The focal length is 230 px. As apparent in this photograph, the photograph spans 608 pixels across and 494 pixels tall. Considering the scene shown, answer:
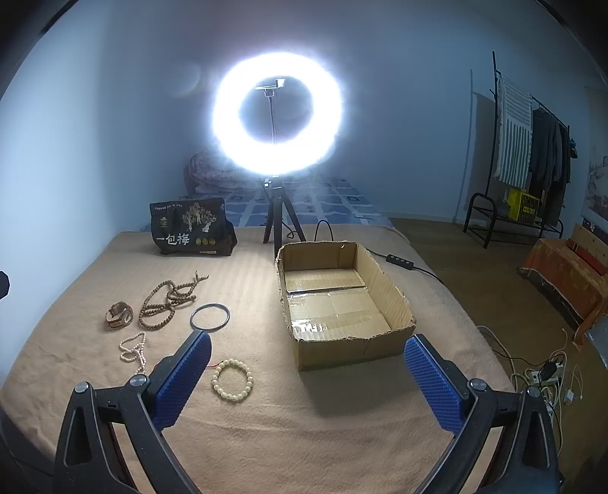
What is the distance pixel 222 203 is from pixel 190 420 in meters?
0.450

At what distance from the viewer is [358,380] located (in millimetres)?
274

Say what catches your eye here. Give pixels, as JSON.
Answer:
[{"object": "clothes rack", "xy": [531, 152]}, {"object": "cream bead bracelet", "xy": [232, 380]}]

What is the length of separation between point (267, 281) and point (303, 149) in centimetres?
28.3

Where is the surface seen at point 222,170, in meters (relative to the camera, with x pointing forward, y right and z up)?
(1.155, -0.456, 0.516)

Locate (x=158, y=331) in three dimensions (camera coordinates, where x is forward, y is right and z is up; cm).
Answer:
(32.5, -24.7, -11.4)

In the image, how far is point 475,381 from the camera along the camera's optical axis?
0.062 metres

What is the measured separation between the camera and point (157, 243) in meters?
0.545

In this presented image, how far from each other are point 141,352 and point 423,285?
21.63 inches

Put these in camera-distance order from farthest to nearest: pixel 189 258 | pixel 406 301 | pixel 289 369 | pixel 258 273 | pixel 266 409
pixel 189 258 → pixel 258 273 → pixel 406 301 → pixel 289 369 → pixel 266 409

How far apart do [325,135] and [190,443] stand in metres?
0.543

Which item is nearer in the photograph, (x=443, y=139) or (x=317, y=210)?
(x=317, y=210)

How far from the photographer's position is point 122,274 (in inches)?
18.24

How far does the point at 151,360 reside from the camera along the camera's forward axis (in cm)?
27.3

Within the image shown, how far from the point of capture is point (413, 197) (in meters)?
1.799

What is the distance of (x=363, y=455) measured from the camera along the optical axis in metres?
0.184

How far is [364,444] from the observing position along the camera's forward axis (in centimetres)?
19.5

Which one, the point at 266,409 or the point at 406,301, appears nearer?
the point at 266,409
